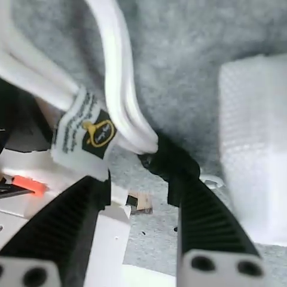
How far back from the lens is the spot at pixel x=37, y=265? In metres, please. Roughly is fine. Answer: 0.07m
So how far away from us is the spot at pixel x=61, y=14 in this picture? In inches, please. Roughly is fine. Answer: 3in
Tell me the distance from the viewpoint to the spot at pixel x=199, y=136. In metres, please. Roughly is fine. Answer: 0.11m
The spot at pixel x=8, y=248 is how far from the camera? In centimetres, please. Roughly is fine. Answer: 8cm
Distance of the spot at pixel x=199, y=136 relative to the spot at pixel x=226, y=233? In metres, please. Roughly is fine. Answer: 0.04m
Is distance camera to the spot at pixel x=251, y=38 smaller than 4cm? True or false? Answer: false
